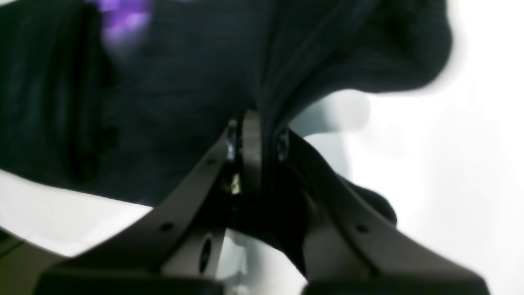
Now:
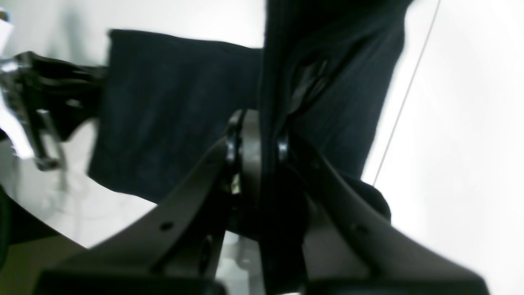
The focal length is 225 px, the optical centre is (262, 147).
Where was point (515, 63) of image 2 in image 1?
out of view
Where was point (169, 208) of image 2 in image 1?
on the gripper
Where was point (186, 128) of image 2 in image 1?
[52, 78]
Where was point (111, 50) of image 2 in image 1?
out of view
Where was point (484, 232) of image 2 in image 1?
[387, 137]
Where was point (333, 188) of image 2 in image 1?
on the gripper
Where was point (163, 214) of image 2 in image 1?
on the gripper
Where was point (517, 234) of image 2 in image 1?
[420, 134]
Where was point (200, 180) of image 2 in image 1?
on the gripper
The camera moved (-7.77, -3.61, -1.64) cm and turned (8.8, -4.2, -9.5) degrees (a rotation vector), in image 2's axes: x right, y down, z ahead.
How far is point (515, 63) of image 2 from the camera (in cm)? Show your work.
In image 1: out of view, so can't triangulate
Depth by eye ~ 18.0 cm
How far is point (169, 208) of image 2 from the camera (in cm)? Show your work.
In image 1: it moves with the camera, so can't triangulate
Depth by eye ~ 6.4 cm
